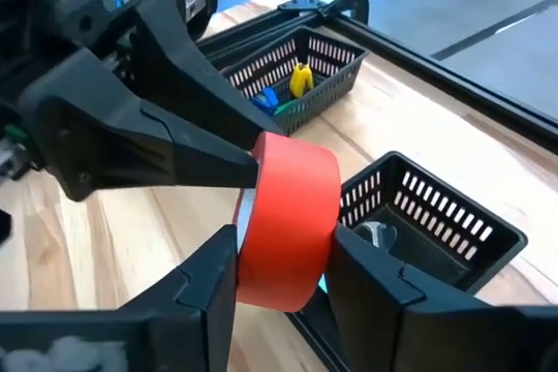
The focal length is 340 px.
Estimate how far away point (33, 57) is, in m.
0.116
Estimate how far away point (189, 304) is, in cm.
6.0
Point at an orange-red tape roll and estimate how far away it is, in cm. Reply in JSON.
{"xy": [287, 211], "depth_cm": 9.2}
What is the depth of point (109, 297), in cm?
29.5
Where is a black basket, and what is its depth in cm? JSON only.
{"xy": [457, 241], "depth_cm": 26.0}
